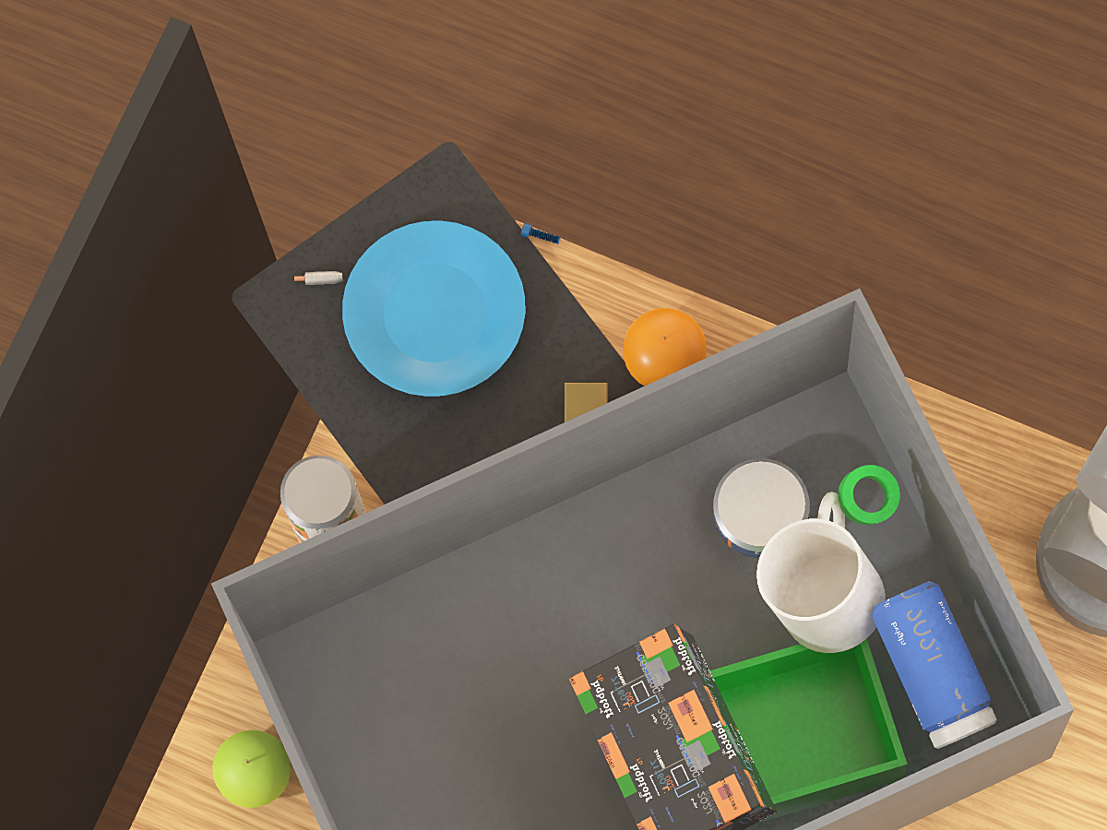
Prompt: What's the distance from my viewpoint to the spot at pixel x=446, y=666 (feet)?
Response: 11.1 feet

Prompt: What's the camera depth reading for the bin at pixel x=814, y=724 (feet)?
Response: 11.0 feet

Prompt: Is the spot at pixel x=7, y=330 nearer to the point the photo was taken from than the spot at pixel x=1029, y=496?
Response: no

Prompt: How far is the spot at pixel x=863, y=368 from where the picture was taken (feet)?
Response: 11.0 feet

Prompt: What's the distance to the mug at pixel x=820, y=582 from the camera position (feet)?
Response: 10.9 feet

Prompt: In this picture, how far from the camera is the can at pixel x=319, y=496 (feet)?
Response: 10.9 feet

